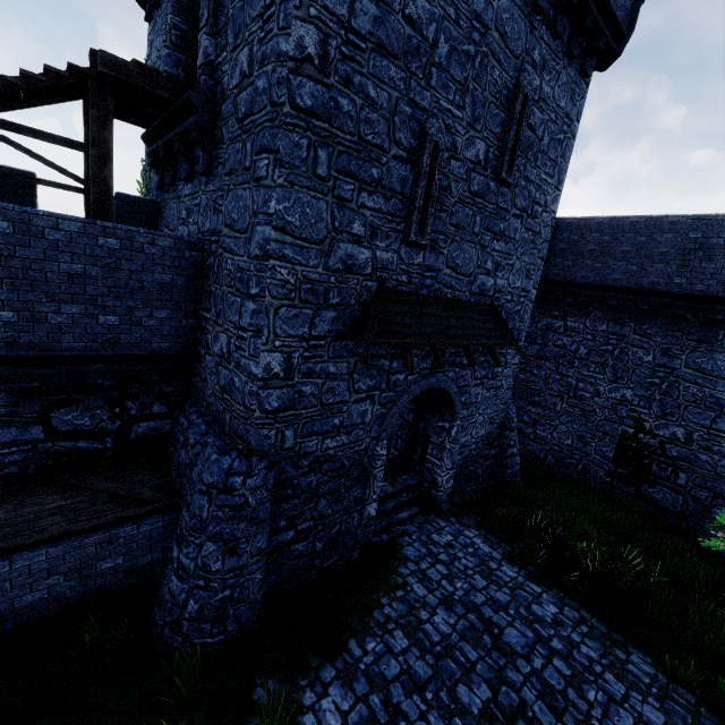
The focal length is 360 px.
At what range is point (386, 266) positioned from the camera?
7512mm

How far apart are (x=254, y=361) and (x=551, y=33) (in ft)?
34.8

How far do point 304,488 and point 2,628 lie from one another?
5.18 metres

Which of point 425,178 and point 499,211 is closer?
point 425,178

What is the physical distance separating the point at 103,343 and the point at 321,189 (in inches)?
210

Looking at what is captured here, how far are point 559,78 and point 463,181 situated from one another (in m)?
4.65

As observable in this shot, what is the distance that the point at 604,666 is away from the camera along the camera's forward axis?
684 centimetres

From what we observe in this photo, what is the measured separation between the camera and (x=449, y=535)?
10.1 metres

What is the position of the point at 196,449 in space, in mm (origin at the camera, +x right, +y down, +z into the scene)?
(-3317, 1732, 7246)

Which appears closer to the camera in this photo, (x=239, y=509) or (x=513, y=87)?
(x=239, y=509)

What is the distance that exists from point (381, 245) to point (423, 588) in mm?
7494

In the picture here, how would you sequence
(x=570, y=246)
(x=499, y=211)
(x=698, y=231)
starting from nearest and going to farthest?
(x=499, y=211), (x=698, y=231), (x=570, y=246)

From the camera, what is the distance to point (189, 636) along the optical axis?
607cm

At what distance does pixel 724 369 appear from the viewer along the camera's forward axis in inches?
471

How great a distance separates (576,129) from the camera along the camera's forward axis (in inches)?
429

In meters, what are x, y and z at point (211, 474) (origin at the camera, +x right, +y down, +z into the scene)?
(-2.64, 1.95, 6.34)

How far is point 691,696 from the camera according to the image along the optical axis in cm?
659

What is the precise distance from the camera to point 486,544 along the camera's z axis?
1003 centimetres

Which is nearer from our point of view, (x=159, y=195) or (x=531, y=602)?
(x=531, y=602)

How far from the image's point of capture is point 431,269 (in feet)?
27.6

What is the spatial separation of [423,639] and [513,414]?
853 centimetres

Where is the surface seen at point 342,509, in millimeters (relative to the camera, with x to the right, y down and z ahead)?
(-454, 3361, 8305)

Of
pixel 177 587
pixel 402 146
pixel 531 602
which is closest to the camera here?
pixel 177 587
